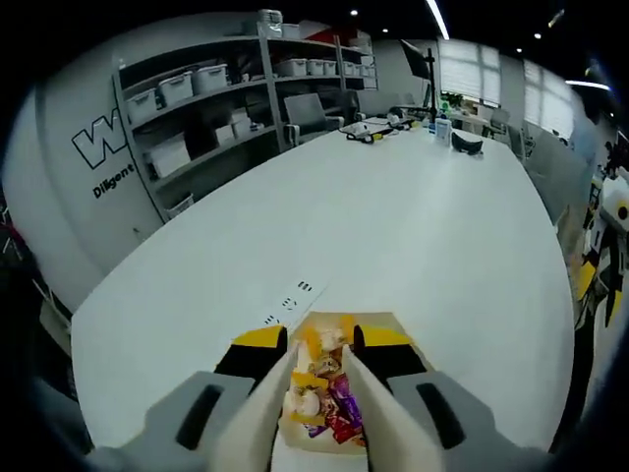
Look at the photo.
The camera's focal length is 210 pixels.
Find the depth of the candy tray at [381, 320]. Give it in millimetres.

approx. 259 mm

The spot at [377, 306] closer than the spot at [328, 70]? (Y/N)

Y

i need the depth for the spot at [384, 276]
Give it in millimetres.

approx. 342 mm

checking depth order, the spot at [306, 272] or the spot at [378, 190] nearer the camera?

the spot at [306, 272]

